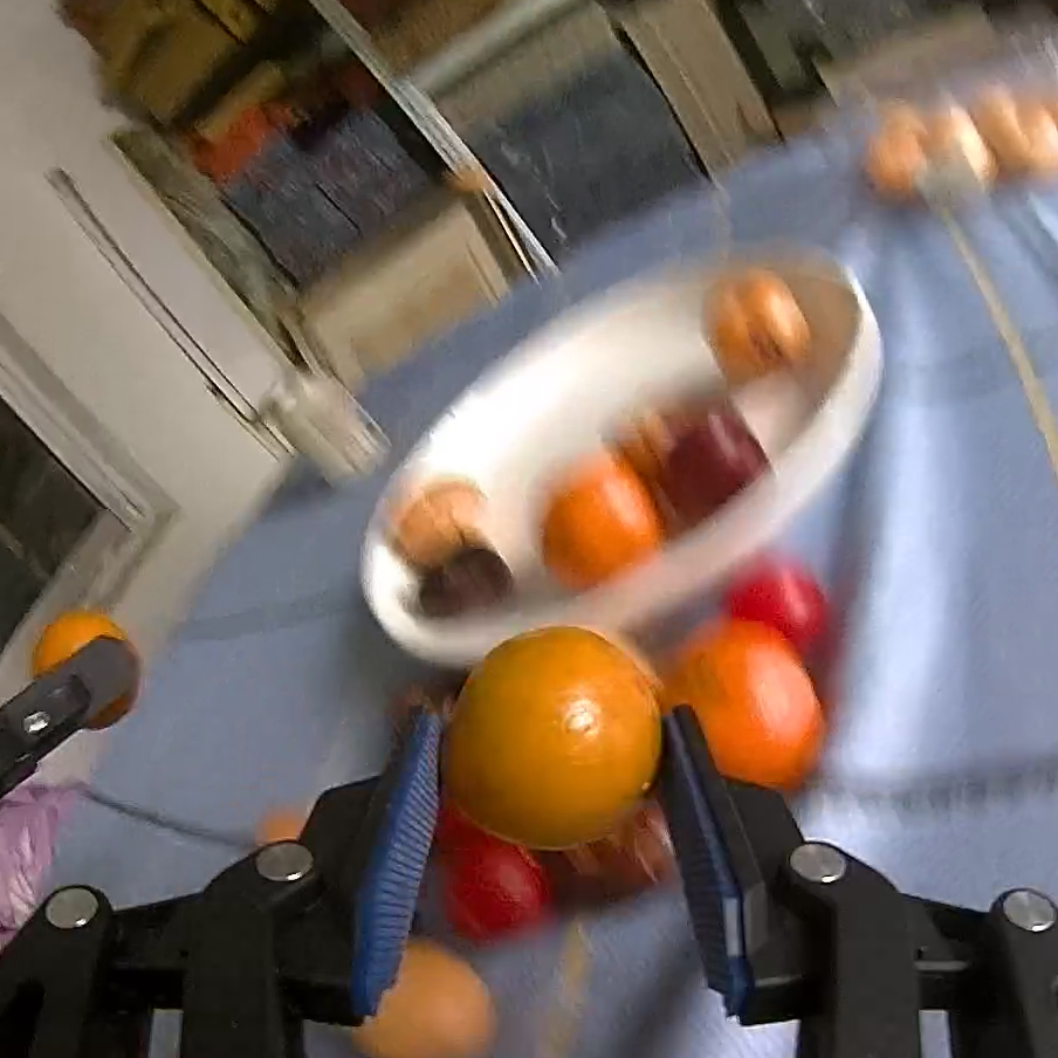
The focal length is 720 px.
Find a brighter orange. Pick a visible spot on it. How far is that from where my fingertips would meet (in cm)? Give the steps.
Where the fingertips would meet: at (554, 747), depth ~ 12.9 cm
Brighter orange: at (560, 736), depth ~ 10.7 cm
Ahead = object depth - fingertip depth = 10.7 - 12.9 = -2.2 cm
Right of the fingertips ~ 0.1 cm
Down from the fingertips ~ -0.8 cm
Distance = sqrt(ahead**2 + right**2 + down**2) = sqrt((-2.2)**2 + 0.1**2 + (-0.8)**2) = 2.3 cm
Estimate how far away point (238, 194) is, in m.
1.56
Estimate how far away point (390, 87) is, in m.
1.22
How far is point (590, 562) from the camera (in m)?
0.25
